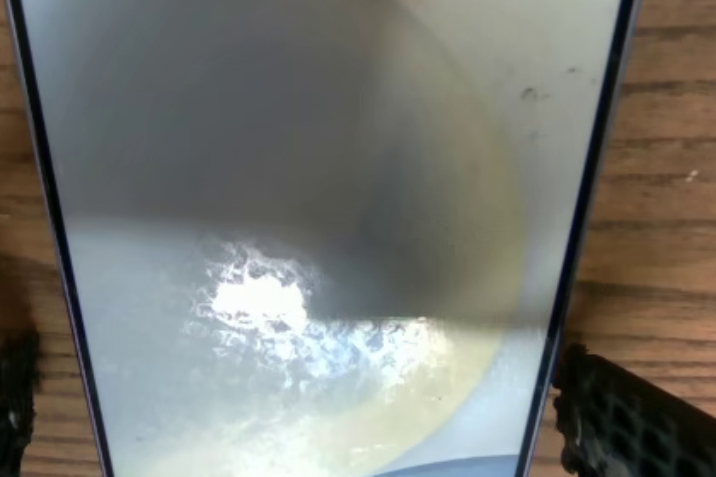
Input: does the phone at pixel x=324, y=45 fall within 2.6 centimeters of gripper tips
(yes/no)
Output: no
